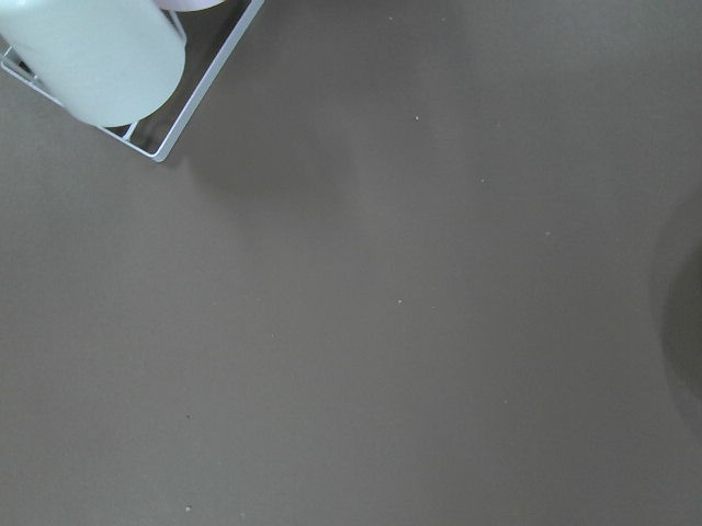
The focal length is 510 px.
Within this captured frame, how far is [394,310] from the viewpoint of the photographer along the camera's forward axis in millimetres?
368

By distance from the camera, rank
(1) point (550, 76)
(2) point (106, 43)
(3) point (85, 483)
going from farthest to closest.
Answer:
(1) point (550, 76) > (3) point (85, 483) > (2) point (106, 43)

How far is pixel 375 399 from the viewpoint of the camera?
1.188ft

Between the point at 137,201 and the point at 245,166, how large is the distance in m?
0.083

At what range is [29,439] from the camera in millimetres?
359

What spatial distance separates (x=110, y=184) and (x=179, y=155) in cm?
5.5

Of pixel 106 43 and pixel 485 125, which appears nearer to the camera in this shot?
pixel 106 43

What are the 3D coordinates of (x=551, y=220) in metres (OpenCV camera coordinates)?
(0.146, -0.033, 0.374)

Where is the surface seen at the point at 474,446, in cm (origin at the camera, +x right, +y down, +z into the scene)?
(8.6, 12.7, 35.9)

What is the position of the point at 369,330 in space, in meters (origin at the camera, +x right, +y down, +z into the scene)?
(0.013, 0.046, 0.367)

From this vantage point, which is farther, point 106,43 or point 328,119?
point 328,119

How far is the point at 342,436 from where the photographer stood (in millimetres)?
360

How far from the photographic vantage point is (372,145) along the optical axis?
38.0cm

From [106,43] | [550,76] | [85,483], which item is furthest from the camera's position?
[550,76]

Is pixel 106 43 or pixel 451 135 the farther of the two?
pixel 451 135

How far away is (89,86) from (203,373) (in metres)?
0.201

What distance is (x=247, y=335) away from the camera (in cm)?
36.6

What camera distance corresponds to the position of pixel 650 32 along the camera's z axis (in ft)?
1.274

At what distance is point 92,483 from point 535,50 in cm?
45.2

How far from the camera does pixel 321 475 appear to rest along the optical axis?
1.172 feet

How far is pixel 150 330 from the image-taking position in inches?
14.44

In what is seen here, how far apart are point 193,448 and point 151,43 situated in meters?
0.263

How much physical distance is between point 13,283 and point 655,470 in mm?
479
